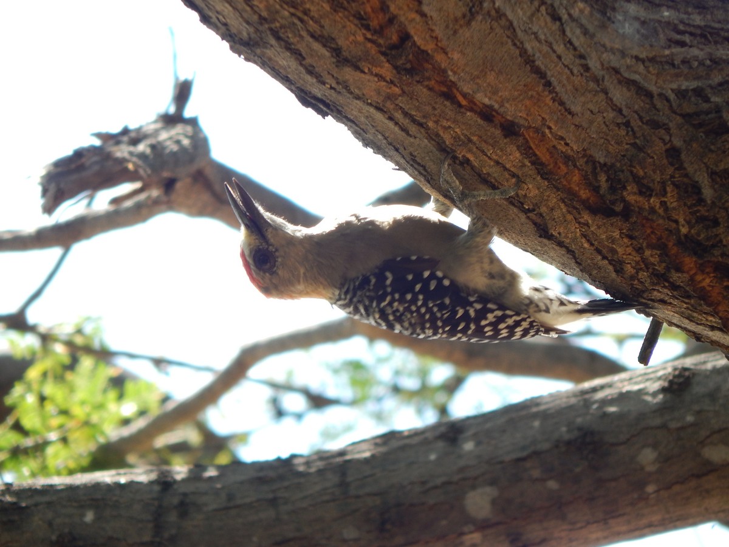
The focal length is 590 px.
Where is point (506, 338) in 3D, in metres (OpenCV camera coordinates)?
(1.09, 0.50, 4.48)

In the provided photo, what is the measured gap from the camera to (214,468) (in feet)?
13.3

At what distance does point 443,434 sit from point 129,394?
10.2 ft

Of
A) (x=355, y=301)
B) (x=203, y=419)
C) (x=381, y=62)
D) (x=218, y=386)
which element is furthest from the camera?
(x=203, y=419)

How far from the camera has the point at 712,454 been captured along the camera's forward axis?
356 centimetres

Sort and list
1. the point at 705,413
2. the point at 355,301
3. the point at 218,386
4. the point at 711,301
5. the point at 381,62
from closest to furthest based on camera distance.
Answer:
the point at 381,62, the point at 711,301, the point at 705,413, the point at 355,301, the point at 218,386

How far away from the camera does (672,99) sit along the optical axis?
2.18 metres

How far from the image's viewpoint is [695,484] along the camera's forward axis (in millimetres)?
3582

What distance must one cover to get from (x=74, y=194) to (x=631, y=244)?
3.94 meters

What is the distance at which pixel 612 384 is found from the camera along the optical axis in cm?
404

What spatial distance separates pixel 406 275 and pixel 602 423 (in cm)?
164

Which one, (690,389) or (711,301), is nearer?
(711,301)

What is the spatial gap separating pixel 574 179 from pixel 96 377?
179 inches

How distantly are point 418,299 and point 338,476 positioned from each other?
4.36ft

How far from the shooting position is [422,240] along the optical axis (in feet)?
14.0

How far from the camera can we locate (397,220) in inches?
169

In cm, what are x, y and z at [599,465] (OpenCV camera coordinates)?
(149, 121, 371)

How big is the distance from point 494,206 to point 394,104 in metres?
0.71

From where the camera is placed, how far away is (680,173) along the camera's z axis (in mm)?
2238

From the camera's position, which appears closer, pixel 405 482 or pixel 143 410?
pixel 405 482

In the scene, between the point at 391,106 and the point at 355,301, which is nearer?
the point at 391,106

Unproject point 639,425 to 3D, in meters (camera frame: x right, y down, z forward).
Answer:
(1.75, 0.97, 3.74)

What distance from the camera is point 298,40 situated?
2027mm
